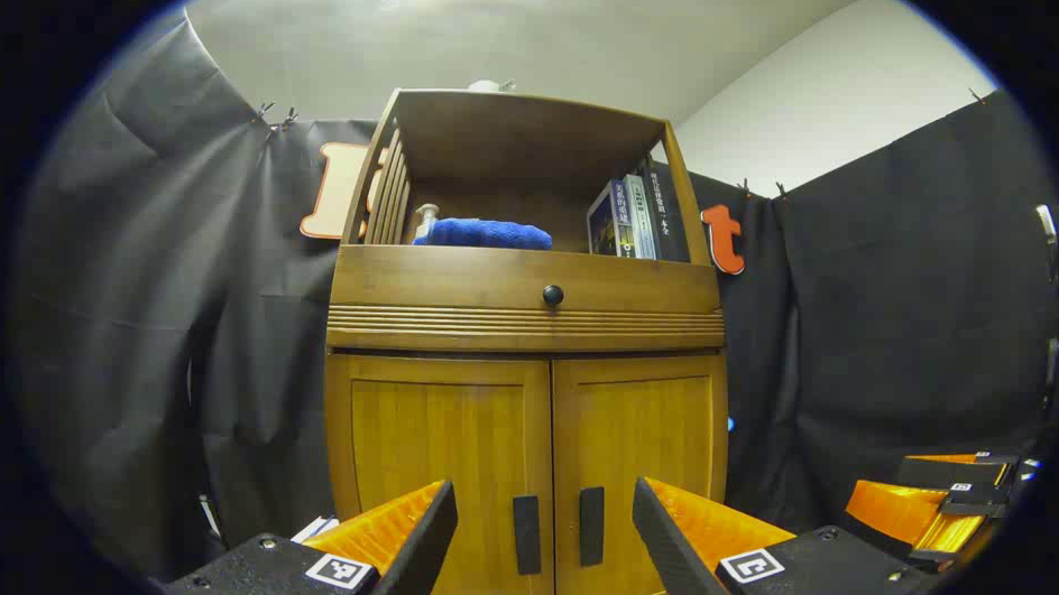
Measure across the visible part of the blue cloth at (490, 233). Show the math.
Actual size ≈ 16.8 cm
Opposite edges: (430, 231), (550, 236)
Size in the image = sqrt((550 - 430)^2 + (236 - 231)^2) = 120 px
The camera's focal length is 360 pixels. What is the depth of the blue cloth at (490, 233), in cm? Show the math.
Depth = focal length * actual size / size in the image = 360 * 16.8 / 120 = 50.4 cm
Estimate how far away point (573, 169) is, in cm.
79.1
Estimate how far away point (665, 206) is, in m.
0.641
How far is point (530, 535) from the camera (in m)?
0.352
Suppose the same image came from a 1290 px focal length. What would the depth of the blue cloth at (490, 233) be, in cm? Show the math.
Depth = focal length * actual size / size in the image = 1290 * 16.8 / 120 = 180.6 cm
